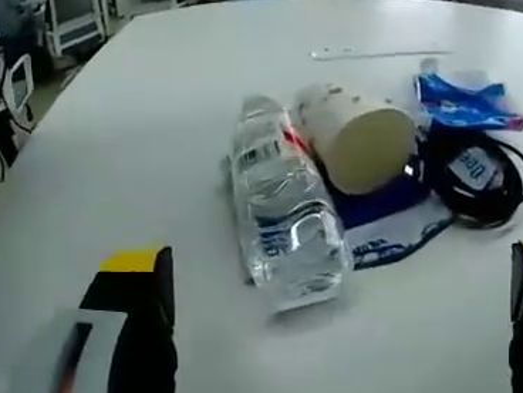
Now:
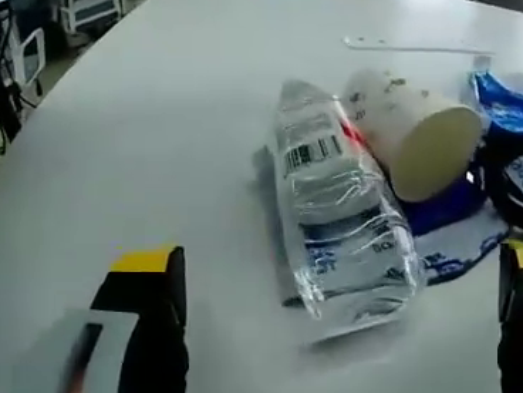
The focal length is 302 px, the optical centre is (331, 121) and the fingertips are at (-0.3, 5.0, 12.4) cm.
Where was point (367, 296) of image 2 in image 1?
[308, 275]
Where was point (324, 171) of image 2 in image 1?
[271, 172]
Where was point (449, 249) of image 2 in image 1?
[393, 236]
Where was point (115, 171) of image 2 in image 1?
[103, 187]
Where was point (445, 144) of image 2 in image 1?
[376, 142]
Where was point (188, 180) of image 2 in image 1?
[165, 190]
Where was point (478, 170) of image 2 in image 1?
[417, 163]
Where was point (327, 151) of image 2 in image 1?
[270, 154]
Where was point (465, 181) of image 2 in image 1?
[405, 174]
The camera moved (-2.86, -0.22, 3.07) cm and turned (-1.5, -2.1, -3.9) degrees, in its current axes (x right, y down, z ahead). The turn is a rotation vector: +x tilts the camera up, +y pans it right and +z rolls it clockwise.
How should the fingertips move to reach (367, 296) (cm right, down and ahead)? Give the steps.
Match in image 1: (308, 275)
Lens distortion: too large to triangulate
Estimated depth ≈ 12.3 cm
Right of the camera ≈ 1.7 cm
Down from the camera ≈ 8.1 cm
From the fingertips = (right, down, depth) - fingertips = (1.7, 8.1, 12.3) - (-0.3, 5.0, 12.4) = (2.0, 3.1, -0.1) cm
Would closing now pinch that exact spot? no
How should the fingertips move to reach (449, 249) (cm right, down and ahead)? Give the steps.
Match in image 1: (393, 236)
Lens distortion: too large to triangulate
Estimated depth ≈ 16.3 cm
Right of the camera ≈ 7.2 cm
Down from the camera ≈ 7.8 cm
From the fingertips = (right, down, depth) - fingertips = (7.2, 7.8, 16.3) - (-0.3, 5.0, 12.4) = (7.5, 2.8, 3.9) cm
Would closing now pinch that exact spot? no
